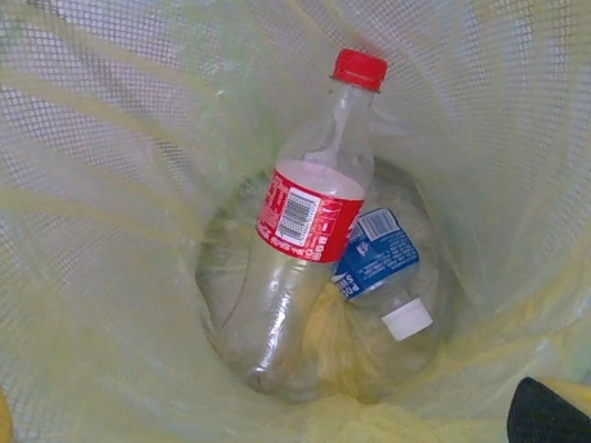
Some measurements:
Query: Which of the surface at (x=212, y=165) and the surface at (x=564, y=118) is at the greater distance from the camera?
Result: The surface at (x=212, y=165).
Query: What's the camera depth reading for the surface at (x=461, y=170)?
Result: 0.328 m.
Query: I need to know: is the surface at (x=404, y=177) nearer the camera than the surface at (x=317, y=31) is?
Result: No.
Query: Looking at this photo, would you say the surface at (x=261, y=370) is nearer to the camera than the surface at (x=307, y=135)?
Result: No.
Query: In the actual world, the surface at (x=461, y=170) is how far from the surface at (x=212, y=165)?
Result: 0.181 m.
